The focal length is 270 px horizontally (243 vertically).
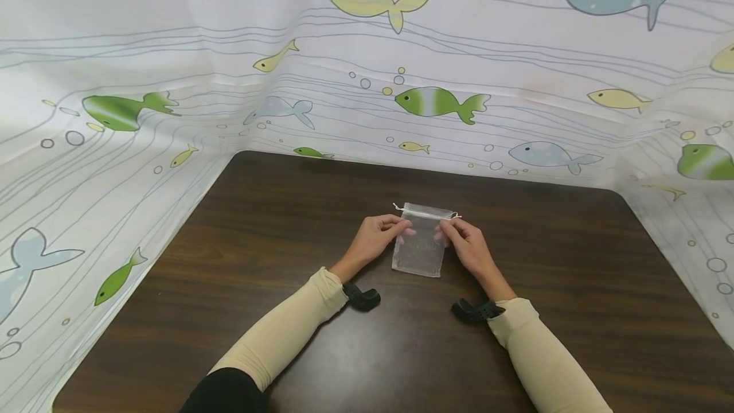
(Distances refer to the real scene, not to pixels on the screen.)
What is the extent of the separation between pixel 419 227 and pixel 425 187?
0.658 ft

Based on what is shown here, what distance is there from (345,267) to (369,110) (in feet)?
1.136

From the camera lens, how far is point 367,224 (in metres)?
0.488

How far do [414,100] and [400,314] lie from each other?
1.415 ft

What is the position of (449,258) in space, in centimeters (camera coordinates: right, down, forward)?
(15.1, 11.3, 52.0)

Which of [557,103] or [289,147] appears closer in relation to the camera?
[557,103]

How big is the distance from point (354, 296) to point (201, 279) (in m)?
0.269

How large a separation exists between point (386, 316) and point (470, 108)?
453mm

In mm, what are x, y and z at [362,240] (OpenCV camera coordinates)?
(-17, 67, 466)

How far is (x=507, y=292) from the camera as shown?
0.435 metres

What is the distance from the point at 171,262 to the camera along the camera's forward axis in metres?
0.481

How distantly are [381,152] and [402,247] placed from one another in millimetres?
266

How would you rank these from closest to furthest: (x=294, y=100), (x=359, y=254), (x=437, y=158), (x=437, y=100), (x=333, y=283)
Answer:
(x=333, y=283) < (x=359, y=254) < (x=437, y=100) < (x=294, y=100) < (x=437, y=158)

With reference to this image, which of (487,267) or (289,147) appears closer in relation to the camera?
(487,267)

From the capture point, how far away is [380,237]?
1.584 ft

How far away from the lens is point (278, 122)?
61.4cm

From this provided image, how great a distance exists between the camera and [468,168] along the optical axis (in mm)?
633

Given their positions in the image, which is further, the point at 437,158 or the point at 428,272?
the point at 437,158

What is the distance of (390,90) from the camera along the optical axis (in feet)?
1.617

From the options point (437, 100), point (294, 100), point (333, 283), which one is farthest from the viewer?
point (294, 100)

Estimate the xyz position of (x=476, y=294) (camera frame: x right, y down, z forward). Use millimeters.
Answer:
(189, 177, 481)

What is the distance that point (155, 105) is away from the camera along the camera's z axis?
0.453m

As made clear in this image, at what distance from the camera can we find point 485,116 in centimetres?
52.4
